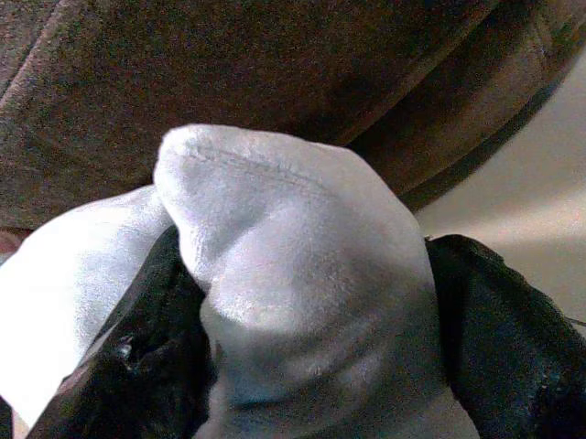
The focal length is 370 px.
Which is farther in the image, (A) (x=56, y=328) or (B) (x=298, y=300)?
(A) (x=56, y=328)

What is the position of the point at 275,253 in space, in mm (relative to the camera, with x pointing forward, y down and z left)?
(66, 7, 3)

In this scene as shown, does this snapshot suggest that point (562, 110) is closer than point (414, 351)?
No

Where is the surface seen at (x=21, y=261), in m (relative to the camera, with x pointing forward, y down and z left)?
(0.106, 0.013, 0.078)

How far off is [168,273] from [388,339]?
1.71 inches

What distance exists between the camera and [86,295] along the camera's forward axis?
86 millimetres

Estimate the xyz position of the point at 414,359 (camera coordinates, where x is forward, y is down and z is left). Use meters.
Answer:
(0.075, 0.029, -0.025)

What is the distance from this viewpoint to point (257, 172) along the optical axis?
6.4 cm

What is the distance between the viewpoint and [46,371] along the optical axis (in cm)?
8.5

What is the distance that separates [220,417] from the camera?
7.6 centimetres

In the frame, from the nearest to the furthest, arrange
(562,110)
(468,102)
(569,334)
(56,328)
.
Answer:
(569,334) < (56,328) < (468,102) < (562,110)

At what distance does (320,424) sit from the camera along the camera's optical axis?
0.071m

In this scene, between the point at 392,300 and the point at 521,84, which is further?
the point at 521,84

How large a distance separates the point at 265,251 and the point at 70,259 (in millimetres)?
59

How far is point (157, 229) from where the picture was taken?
9.5 cm

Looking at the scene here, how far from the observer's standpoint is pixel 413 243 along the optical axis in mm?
78

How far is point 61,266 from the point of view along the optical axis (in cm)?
9.4

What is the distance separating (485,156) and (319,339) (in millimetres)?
360

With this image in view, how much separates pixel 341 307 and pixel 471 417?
0.036 meters

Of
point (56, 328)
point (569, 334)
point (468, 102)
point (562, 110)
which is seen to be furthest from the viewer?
point (562, 110)

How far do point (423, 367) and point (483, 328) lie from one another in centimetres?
1.5

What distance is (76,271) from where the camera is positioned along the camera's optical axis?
0.298 feet
